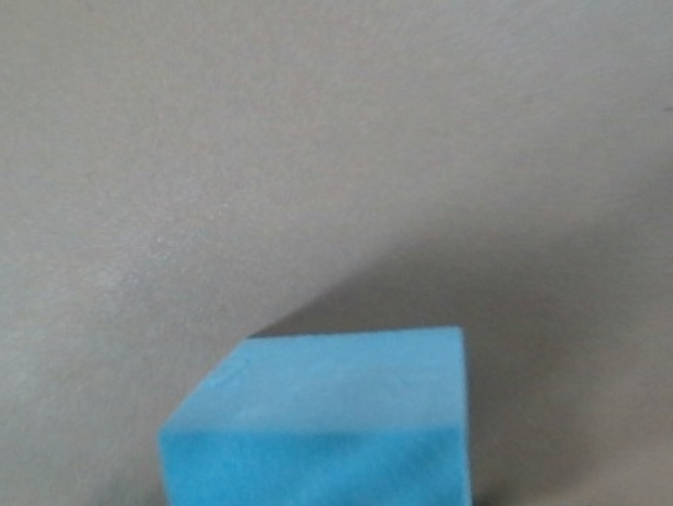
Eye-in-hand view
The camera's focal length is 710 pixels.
Which would the camera see as farther away: pixel (538, 316) or pixel (124, 468)?
pixel (124, 468)
In three-dimensional space, how far apart are pixel (458, 417) and pixel (639, 315)?
7.2 centimeters
How much farther than pixel (458, 417) is pixel (509, 152) from the camera?
4.4 centimeters
